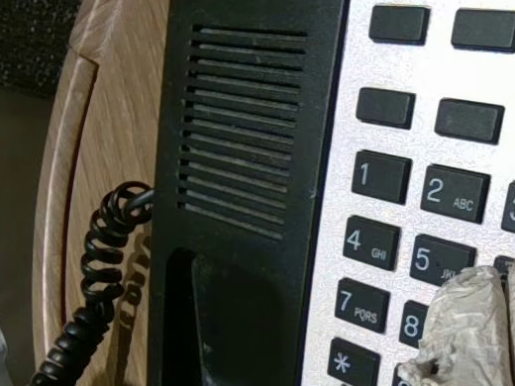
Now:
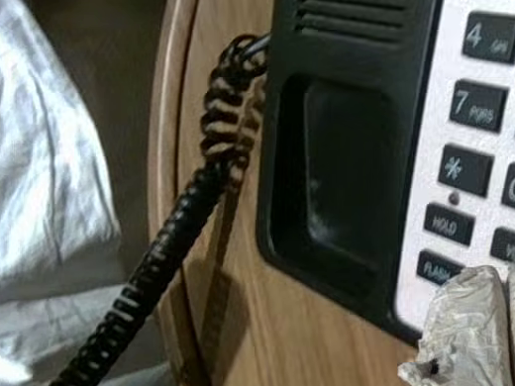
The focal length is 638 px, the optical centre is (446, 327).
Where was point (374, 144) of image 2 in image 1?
[264, 323]
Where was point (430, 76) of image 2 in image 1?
[314, 271]
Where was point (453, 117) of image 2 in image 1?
[339, 313]
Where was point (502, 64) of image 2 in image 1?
[383, 269]
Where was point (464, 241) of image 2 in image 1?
out of view
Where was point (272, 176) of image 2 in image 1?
[161, 343]
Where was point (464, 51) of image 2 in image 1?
[346, 252]
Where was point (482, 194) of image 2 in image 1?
out of view
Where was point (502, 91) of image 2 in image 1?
[385, 295]
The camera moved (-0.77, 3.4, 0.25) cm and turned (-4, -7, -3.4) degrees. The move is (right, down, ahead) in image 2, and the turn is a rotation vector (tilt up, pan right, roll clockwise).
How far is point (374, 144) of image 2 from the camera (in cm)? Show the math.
In image 1: (264, 323)
Lens distortion: small
With the camera's turn undone = (264, 323) rotated by (4, 7, 3.4) degrees = (347, 271)
Parallax in y = 271 − 144 = 127 px
Pixels from centre = 271 − 327 = -56 px
Depth = (focal length × move down − pixels from centre × move ahead) ÷ parallax = (638 × 3.4 − (-56) × 0.25) ÷ 127 = (2169.2 − (-14)) ÷ 127 = 2183.2 ÷ 127 = 17.2 cm
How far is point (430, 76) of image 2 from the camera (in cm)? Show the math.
In image 1: (314, 271)
Lens distortion: small
With the camera's turn undone = (314, 271) rotated by (4, 7, 3.4) degrees = (398, 222)
Parallax in y = 222 − 76 = 146 px
Pixels from centre = 222 − 327 = -105 px
Depth = (focal length × move down − pixels from centre × move ahead) ÷ parallax = (638 × 3.4 − (-105) × 0.25) ÷ 146 = (2169.2 − (-26.25)) ÷ 146 = 2195.45 ÷ 146 = 15.0 cm
